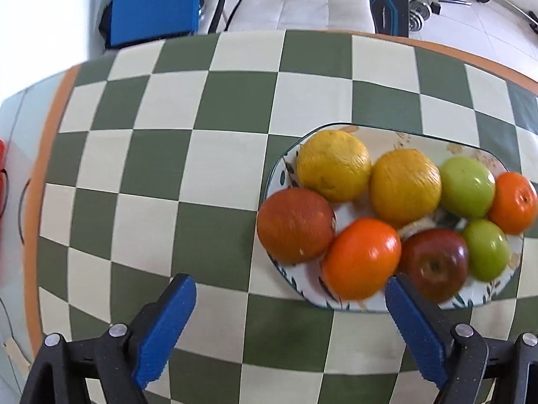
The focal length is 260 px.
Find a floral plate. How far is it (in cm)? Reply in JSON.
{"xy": [302, 277], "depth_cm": 20.4}
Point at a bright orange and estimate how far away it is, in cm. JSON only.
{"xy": [364, 256], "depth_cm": 16.6}
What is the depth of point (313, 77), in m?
0.254
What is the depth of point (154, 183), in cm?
24.2
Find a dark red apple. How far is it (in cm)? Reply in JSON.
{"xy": [435, 262], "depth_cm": 16.4}
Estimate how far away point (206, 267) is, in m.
0.230
